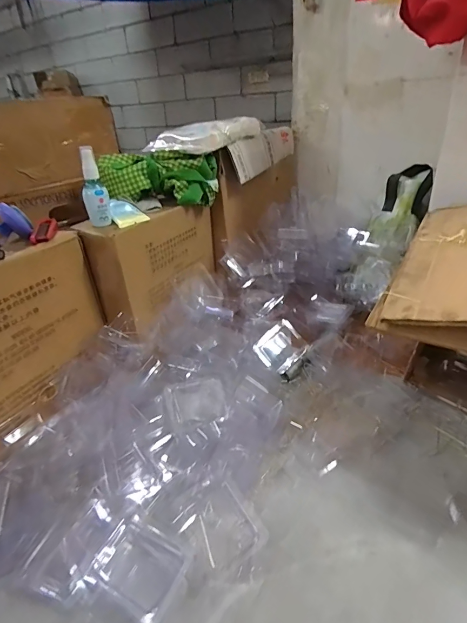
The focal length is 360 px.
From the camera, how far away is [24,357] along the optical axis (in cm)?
54.6

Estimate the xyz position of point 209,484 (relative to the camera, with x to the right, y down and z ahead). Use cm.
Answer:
(-3.1, 22.5, 47.2)

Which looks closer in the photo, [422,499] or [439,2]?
[422,499]

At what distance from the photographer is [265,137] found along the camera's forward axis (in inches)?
32.64

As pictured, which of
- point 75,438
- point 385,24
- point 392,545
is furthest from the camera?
point 385,24

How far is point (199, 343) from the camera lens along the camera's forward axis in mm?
666

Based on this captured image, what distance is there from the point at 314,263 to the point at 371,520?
534 mm

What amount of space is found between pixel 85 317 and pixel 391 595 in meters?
0.56

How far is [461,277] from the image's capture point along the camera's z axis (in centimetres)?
47.8

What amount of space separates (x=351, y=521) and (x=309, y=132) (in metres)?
0.90

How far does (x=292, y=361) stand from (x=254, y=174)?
420 mm

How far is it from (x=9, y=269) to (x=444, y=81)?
0.90m

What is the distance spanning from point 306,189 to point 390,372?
0.59m

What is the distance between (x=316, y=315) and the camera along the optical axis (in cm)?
76.2

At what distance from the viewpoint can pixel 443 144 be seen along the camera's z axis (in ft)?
2.31

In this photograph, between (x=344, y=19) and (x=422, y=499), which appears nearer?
(x=422, y=499)

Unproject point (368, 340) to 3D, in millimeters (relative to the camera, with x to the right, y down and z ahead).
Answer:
(275, 60, 737)

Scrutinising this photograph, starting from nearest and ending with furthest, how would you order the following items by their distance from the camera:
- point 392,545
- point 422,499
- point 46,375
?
1. point 392,545
2. point 422,499
3. point 46,375

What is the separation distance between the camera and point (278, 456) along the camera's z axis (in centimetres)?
50.9

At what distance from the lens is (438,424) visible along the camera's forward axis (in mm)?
548

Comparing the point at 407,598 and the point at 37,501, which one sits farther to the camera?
the point at 37,501

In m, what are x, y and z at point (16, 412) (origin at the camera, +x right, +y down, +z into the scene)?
(-0.326, 0.152, 0.546)

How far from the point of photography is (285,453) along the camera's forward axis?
1.677 ft
